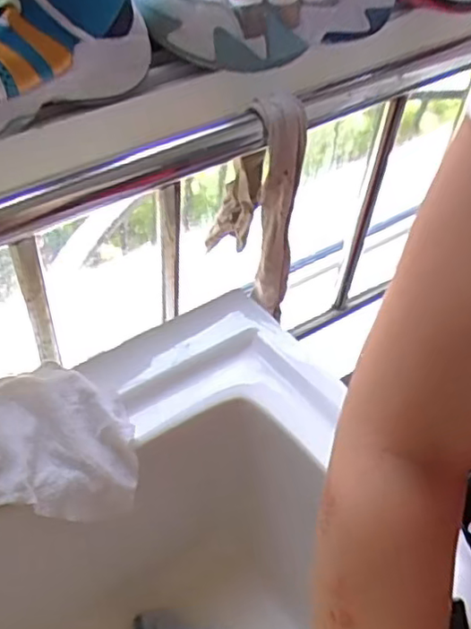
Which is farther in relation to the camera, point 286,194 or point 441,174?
point 286,194

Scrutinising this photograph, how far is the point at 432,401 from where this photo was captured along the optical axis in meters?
0.241

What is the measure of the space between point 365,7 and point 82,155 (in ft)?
0.924

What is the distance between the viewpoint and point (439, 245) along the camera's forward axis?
9.63 inches

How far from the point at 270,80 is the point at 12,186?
24.0cm

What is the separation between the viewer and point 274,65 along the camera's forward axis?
22.36 inches

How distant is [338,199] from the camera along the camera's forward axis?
90.7 centimetres

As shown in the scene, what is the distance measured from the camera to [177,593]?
0.531 metres

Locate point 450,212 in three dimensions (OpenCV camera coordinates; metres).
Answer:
(0.077, -0.036, 0.244)

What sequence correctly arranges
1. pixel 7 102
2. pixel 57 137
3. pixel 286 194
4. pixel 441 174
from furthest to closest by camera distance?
pixel 286 194
pixel 57 137
pixel 7 102
pixel 441 174

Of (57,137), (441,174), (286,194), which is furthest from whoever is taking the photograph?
(286,194)

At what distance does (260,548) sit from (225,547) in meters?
0.031

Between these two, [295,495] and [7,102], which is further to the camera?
[295,495]

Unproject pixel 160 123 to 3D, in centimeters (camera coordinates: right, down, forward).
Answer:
(-6.6, -16.2, 56.0)

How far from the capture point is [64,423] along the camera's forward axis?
1.430 ft

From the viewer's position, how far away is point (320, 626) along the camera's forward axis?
264 mm

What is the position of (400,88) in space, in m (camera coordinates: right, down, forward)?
(0.149, -0.205, 0.631)

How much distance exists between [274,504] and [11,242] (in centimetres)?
30.3

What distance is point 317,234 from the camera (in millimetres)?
933

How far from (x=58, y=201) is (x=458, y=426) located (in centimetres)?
33.3

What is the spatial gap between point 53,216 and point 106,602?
33.0cm

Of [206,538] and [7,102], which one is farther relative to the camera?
[206,538]

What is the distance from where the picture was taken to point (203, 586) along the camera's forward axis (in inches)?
21.09
